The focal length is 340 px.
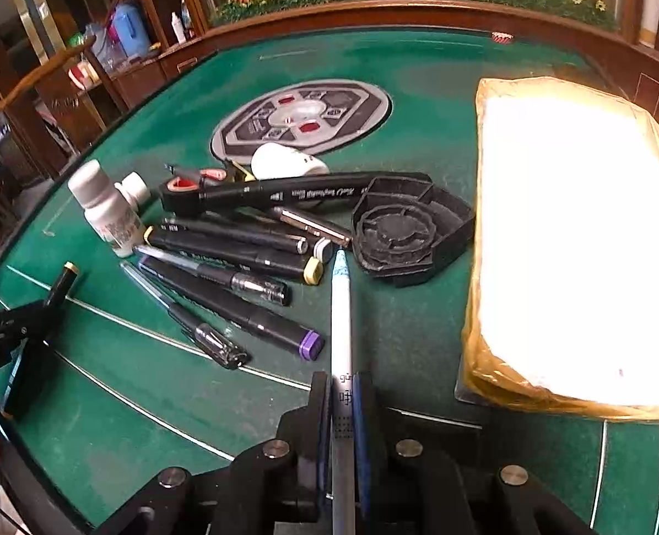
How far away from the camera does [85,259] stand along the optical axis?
0.844ft

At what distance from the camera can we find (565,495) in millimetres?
94

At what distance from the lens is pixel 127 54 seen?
50.84 inches

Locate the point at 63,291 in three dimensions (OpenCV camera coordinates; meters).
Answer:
(-0.223, 0.015, 0.218)

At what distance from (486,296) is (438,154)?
0.163 m

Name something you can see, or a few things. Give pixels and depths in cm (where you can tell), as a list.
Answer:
- purple cap (311, 344): 15.5 cm
- green felt table (151, 417): 15.4 cm
- black plastic holder (408, 232): 16.6 cm
- large parcel (614, 247)
- thin white pen (342, 339): 13.0 cm
- round grey panel (302, 117): 32.4 cm

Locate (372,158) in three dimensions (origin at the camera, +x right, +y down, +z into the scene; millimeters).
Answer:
(33, -86, 256)

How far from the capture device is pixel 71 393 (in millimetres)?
171

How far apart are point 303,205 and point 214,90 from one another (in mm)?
385

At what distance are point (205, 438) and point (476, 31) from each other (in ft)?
2.343

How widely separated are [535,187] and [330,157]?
0.523 ft

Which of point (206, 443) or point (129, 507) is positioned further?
point (206, 443)

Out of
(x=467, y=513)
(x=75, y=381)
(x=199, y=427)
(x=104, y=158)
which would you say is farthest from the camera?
(x=104, y=158)

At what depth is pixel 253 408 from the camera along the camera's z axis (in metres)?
0.149

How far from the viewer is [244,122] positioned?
13.66 inches

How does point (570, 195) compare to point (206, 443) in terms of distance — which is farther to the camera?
point (570, 195)

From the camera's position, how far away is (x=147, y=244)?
0.769 feet

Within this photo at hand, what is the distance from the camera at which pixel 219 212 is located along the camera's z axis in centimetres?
22.7
